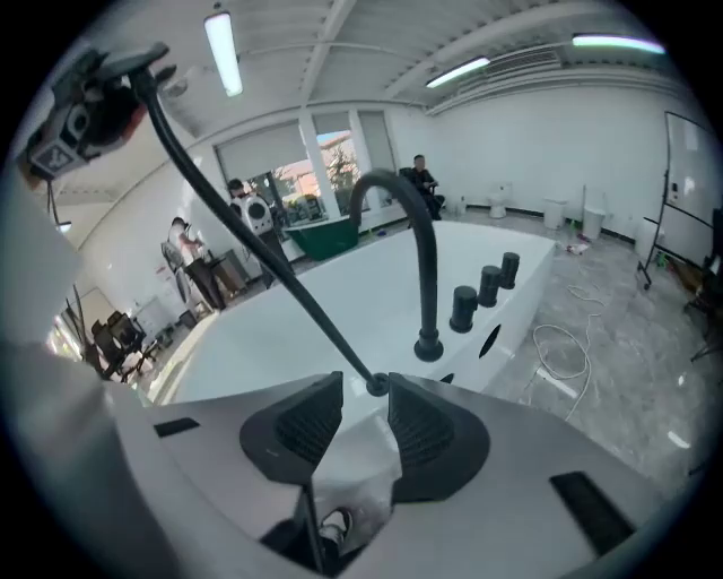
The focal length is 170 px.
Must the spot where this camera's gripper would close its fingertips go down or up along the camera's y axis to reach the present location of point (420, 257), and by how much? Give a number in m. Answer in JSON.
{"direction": "up", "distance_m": 0.094}

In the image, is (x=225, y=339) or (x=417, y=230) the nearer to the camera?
(x=417, y=230)

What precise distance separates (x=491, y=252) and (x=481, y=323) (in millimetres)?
650

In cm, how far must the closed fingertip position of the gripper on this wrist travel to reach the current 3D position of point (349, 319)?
77.4

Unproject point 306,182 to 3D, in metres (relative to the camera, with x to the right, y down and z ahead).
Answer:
(-1.129, -2.080, 2.822)

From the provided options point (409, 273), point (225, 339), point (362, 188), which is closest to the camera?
point (362, 188)

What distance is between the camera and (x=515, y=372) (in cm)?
64.6

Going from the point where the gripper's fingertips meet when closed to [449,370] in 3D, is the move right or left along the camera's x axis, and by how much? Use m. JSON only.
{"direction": "right", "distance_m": 0.173}

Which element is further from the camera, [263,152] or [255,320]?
[263,152]

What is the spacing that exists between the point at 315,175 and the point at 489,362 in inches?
140.40

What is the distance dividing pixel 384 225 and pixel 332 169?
1.633 meters

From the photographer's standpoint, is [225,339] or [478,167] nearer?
[225,339]

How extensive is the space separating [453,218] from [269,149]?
148.97 inches

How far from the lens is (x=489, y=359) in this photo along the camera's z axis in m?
0.463

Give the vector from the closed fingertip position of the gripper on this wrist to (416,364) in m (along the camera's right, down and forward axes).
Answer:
(0.097, 0.078, 0.178)

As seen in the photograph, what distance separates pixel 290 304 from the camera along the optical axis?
2.632 feet

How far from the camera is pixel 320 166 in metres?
2.688

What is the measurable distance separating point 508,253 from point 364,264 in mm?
676

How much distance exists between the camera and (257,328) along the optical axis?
0.742 meters

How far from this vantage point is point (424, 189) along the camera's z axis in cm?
253.2

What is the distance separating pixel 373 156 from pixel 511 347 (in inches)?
160.35

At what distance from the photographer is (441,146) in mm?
3256

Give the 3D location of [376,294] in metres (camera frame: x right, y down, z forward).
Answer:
(0.059, 0.016, 0.925)

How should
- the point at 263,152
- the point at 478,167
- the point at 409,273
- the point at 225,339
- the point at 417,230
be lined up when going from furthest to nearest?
1. the point at 478,167
2. the point at 263,152
3. the point at 409,273
4. the point at 225,339
5. the point at 417,230

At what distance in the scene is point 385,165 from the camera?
330.9 centimetres

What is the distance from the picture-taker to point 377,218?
11.768 ft

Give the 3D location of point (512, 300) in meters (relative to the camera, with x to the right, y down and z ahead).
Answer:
(0.374, 0.022, 0.355)
